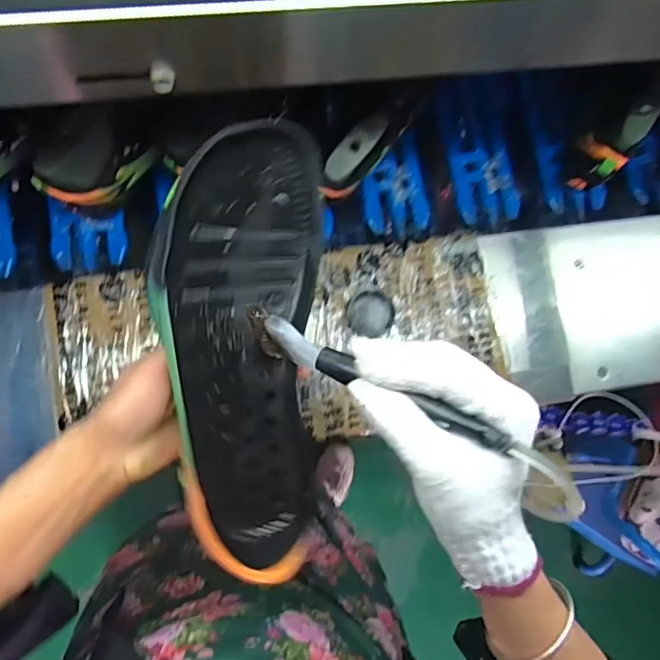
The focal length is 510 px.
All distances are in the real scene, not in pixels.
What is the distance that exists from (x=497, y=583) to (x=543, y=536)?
1300 millimetres

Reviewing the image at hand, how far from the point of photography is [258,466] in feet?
1.132

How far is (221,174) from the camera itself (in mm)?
301

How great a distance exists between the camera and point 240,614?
38.6 cm

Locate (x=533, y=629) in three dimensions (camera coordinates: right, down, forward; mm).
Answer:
(123, 180, 307)

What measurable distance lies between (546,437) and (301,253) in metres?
0.537

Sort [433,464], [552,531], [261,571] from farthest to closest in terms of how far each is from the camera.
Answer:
1. [552,531]
2. [261,571]
3. [433,464]

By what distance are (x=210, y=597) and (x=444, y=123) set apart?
2.281ft

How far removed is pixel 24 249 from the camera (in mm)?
812

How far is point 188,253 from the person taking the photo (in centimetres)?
30.8

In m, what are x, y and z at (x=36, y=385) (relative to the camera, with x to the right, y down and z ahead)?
(-0.352, 0.066, 0.599)

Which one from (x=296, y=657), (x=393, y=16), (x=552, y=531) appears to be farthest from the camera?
(x=552, y=531)

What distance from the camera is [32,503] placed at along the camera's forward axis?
305 millimetres

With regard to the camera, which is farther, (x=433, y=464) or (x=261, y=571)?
(x=261, y=571)

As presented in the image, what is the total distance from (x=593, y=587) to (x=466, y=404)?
1425 mm

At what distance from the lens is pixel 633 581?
1.279m

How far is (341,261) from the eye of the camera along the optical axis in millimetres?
663

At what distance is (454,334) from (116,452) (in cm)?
47.2

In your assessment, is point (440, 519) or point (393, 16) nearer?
point (440, 519)

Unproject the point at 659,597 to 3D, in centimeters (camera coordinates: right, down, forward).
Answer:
(79.6, 64.9, 124.3)

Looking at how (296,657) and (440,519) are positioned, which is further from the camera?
(296,657)

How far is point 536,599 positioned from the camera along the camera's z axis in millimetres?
308

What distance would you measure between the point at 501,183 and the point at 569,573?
114.7 cm
